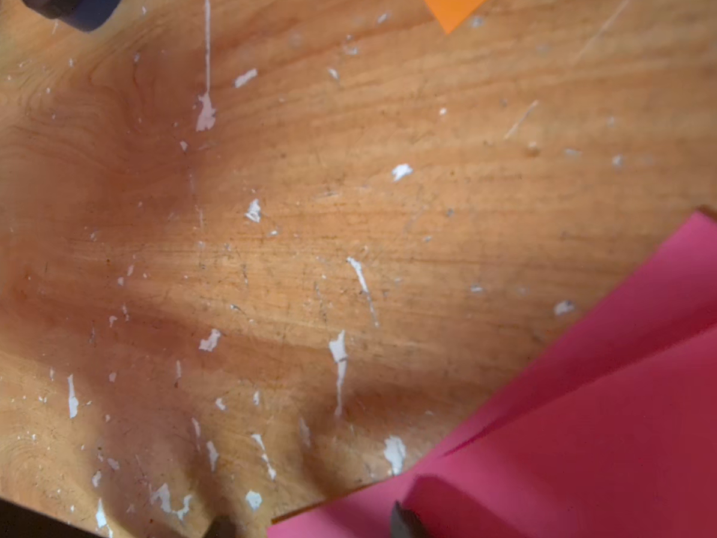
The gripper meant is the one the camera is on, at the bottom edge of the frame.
distance left right from fingers to the paper seen at (572, 498)?
[A] 48 millimeters to the right
[B] 48 millimeters to the left

A

